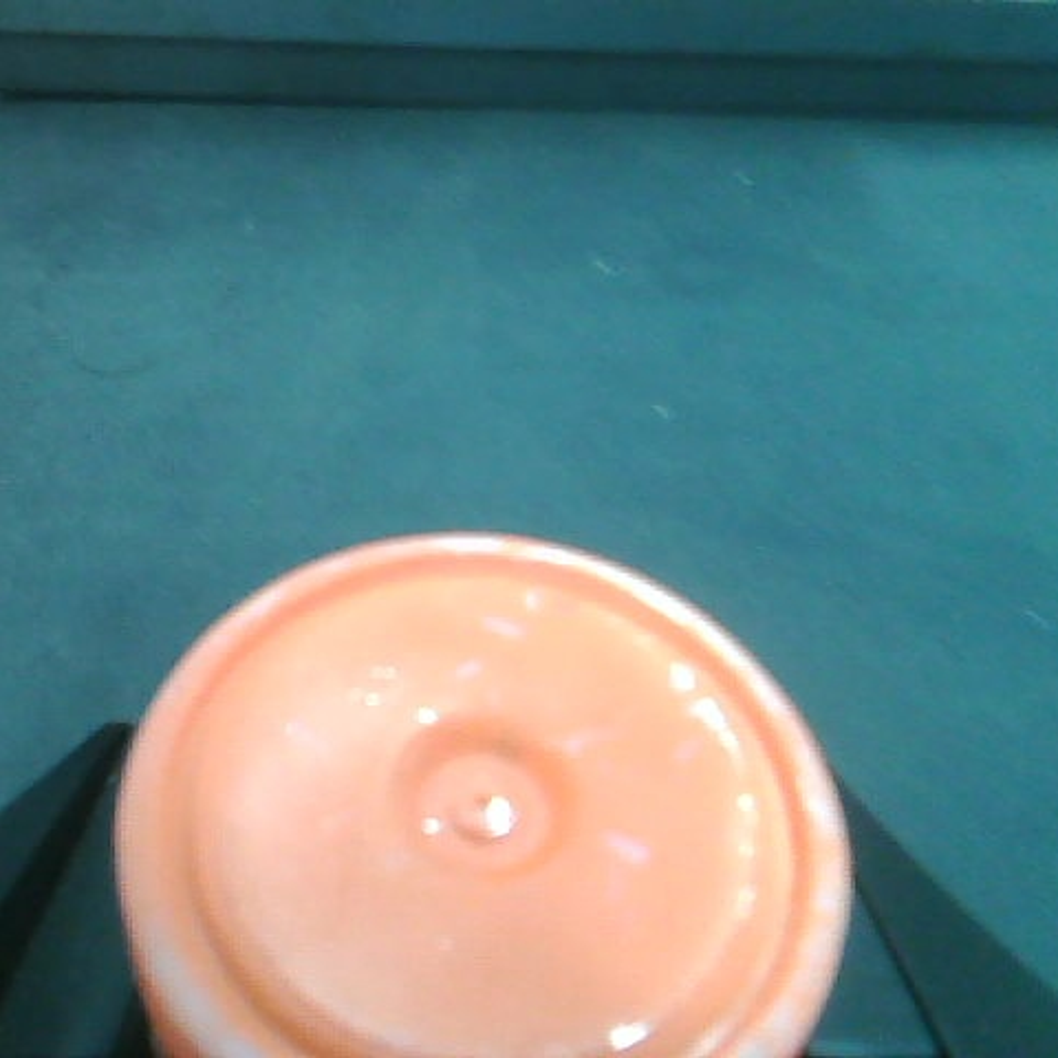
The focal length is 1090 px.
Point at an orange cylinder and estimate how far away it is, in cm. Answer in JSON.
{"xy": [463, 799], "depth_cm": 8.6}
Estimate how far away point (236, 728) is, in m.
0.089
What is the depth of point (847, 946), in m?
0.268
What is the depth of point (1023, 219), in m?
0.609
